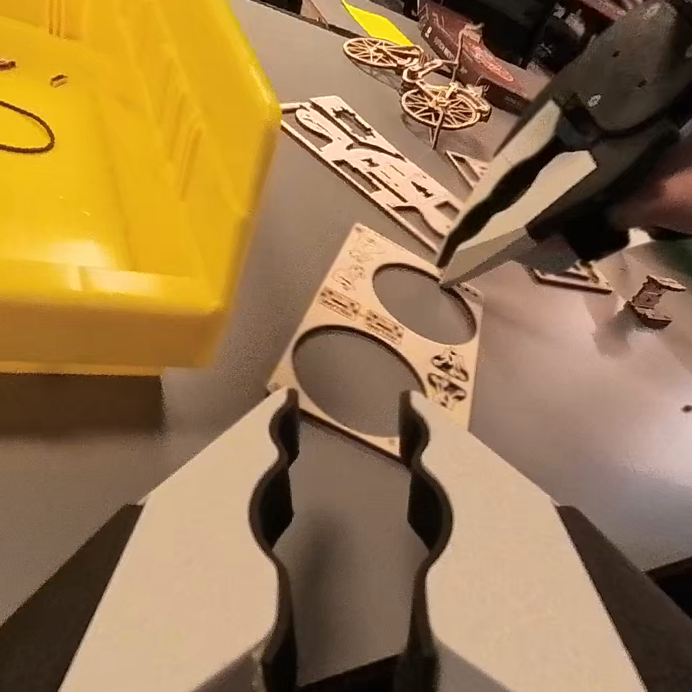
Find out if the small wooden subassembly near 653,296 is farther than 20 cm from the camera yes
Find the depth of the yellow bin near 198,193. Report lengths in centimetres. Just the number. 18.4
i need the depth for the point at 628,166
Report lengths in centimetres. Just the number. 26.4
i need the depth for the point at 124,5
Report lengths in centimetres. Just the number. 28.3
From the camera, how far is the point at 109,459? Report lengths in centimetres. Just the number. 17.3
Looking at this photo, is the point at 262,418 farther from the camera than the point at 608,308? no
